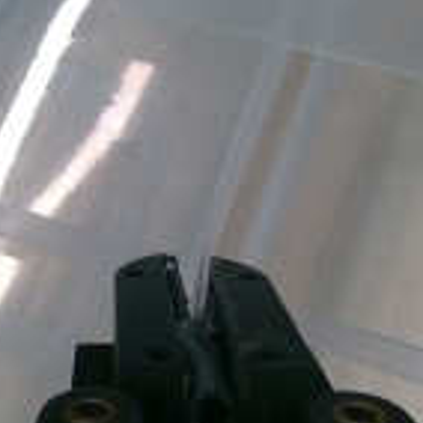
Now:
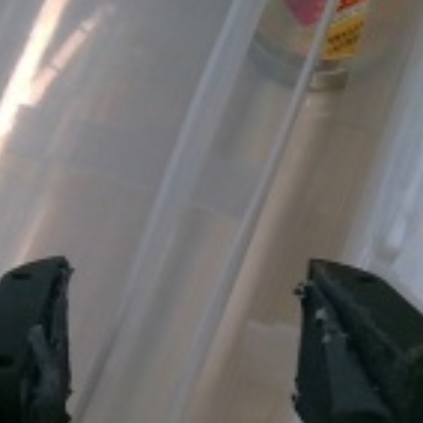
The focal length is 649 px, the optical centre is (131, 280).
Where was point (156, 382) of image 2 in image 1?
out of view
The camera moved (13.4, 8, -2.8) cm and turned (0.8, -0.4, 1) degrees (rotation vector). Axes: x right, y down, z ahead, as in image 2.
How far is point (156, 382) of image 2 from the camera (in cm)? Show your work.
Match in image 1: out of view, so can't triangulate
Estimated depth ≈ 26.4 cm
